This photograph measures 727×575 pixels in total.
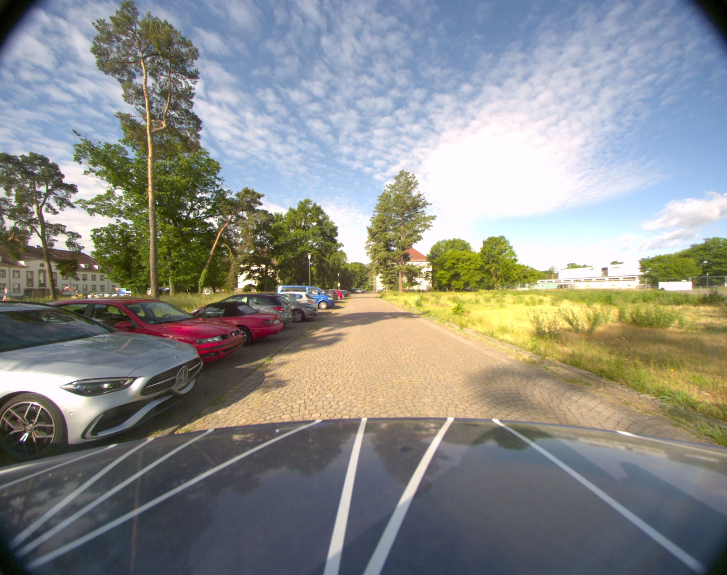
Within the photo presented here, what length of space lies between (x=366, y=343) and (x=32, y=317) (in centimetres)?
641

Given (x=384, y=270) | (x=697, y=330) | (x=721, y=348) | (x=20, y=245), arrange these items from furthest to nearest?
(x=384, y=270)
(x=20, y=245)
(x=697, y=330)
(x=721, y=348)

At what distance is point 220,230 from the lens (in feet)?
142

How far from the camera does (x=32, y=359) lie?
2.98 meters

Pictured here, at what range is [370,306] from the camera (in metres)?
23.7

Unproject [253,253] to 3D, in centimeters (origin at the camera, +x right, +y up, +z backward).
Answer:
(-2436, 794, -5589)

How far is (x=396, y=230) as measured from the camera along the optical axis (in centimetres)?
5981

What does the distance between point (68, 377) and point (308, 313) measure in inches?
392

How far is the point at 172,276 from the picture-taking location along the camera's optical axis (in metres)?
39.7

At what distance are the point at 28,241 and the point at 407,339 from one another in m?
58.0

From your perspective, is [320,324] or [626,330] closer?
[626,330]

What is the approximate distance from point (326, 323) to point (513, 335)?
821 centimetres

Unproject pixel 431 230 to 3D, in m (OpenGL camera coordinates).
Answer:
(16.02, 14.50, -61.61)

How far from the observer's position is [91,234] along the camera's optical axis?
54.6 m

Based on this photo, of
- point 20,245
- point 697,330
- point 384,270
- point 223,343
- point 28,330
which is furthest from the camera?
point 384,270

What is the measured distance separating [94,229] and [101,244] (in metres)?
4.25

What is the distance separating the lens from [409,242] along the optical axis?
183 ft

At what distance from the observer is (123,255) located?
54.3 metres

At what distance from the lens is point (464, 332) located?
952 cm

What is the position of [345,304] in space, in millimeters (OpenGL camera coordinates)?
(-2221, -1564, -28475)

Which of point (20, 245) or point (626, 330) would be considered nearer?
point (626, 330)

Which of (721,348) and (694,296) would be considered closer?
(721,348)

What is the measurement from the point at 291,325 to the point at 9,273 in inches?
4371
